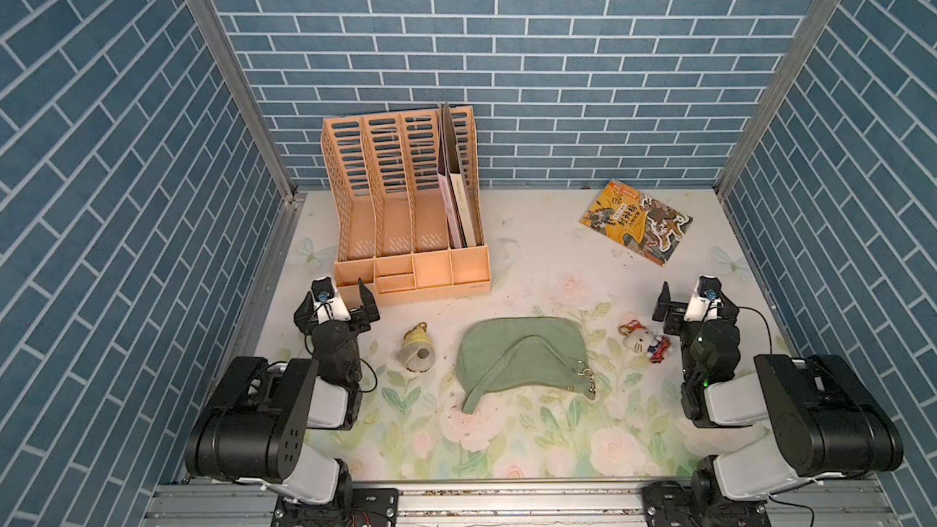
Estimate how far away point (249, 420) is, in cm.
46.3
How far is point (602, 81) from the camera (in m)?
1.021
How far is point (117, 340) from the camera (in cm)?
68.8
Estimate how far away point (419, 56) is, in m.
0.973
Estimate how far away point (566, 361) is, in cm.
90.0
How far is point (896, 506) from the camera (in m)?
0.752
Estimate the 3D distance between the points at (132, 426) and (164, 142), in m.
0.466
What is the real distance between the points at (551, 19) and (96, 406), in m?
1.000
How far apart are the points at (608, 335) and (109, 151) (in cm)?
92.6
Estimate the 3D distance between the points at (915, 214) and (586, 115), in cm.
62.5
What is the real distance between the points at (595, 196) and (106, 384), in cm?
106.3
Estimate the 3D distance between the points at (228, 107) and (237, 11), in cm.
20.4
